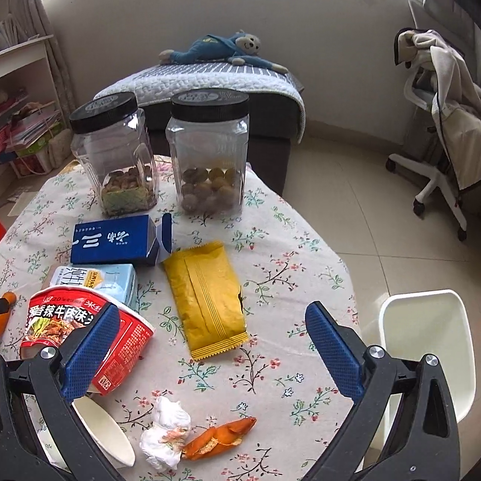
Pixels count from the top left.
Input: Report the depth value at the floral tablecloth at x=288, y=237. Answer in cm. Just the number.
Output: 30.4
Input: From where this photo was taken, how far away is the yellow wrapper? Answer in cm. Just the number.
Output: 22.6
Input: For a two-finger grasp, how wide is the yellow wrapper? Answer in cm. Just the number.
Output: 7.0
